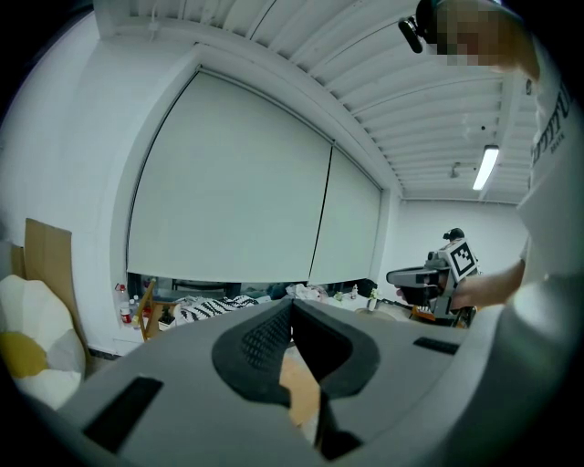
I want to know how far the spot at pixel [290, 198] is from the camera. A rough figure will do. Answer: 1.4 metres
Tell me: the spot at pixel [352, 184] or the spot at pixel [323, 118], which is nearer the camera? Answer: the spot at pixel [323, 118]
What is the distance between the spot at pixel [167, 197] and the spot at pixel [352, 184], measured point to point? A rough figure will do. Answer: 2.3 metres
